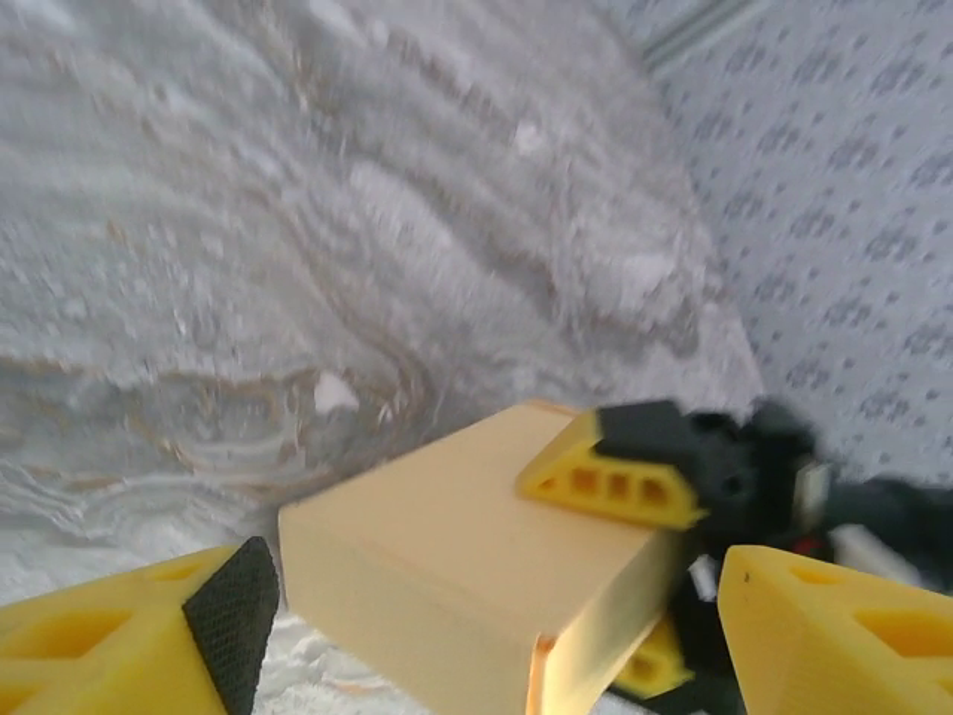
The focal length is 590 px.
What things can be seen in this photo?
There is a pale box, yellow and black gripper fingers, another yellow and black gripper, a marbled grey surface and a patterned surface behind it.
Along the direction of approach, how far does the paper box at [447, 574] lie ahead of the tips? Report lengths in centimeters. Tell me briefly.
Still 5 cm.
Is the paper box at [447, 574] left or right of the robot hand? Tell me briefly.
Left!
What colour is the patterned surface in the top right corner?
It is light bluish grey with darker grey markings.
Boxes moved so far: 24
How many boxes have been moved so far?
So far, 24 boxes have been moved.
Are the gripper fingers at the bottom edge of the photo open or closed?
The gripper is open, with its two fingers spread wide apart.
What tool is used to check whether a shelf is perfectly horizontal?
A spirit level
